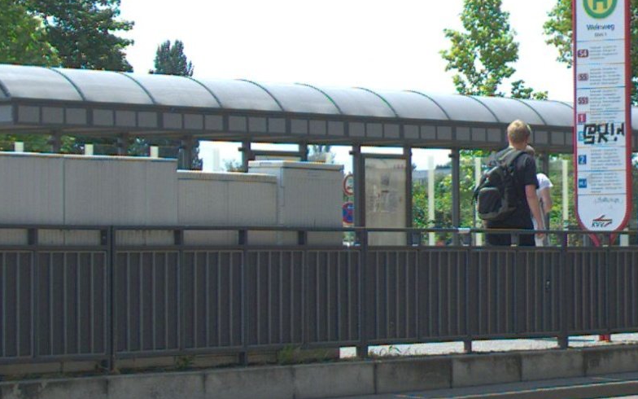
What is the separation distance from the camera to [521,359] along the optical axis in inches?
848

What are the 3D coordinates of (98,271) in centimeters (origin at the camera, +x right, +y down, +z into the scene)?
(-140, 45, 1777)

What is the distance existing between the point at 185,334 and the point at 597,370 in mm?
5043

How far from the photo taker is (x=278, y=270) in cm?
1920

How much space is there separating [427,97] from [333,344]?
2106 cm

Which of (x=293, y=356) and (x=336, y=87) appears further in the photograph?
(x=336, y=87)

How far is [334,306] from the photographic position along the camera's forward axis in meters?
19.7

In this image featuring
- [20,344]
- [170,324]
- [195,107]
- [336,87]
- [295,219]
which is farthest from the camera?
[336,87]

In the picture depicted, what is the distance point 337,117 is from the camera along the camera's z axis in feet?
126

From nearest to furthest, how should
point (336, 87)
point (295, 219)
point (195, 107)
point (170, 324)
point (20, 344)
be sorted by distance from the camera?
point (20, 344) < point (170, 324) < point (295, 219) < point (195, 107) < point (336, 87)

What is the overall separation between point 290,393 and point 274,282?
2.54 feet

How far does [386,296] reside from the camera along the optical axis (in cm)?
2016

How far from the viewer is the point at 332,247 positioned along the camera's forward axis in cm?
1974

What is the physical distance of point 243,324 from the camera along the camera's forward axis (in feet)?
62.1

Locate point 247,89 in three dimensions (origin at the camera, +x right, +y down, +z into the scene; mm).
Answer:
(-953, -1444, 37211)

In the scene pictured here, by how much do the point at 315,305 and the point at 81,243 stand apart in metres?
2.44

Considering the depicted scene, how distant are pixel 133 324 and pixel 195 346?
683mm

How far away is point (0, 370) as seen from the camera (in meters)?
17.1

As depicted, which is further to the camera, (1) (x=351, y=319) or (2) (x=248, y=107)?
(2) (x=248, y=107)

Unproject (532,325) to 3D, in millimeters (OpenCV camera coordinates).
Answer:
(1676, 983, 21857)

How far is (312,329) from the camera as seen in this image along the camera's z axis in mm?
19461

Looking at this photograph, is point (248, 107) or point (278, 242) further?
point (248, 107)

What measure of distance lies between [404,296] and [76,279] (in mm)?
3705
